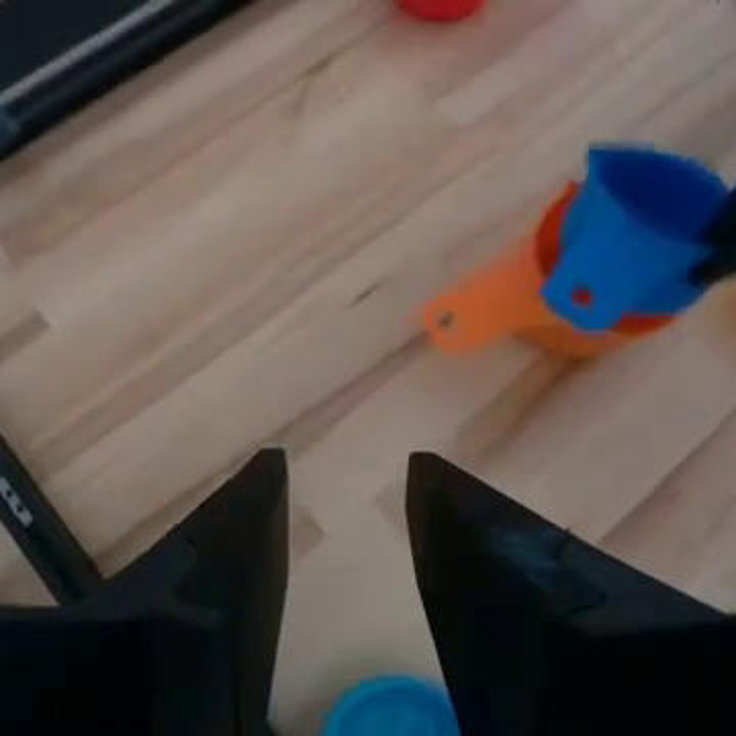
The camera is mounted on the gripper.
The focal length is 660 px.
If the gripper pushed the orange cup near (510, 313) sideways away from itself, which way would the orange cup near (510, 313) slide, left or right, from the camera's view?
Right
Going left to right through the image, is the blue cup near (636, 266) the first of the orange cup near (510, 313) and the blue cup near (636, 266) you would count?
No
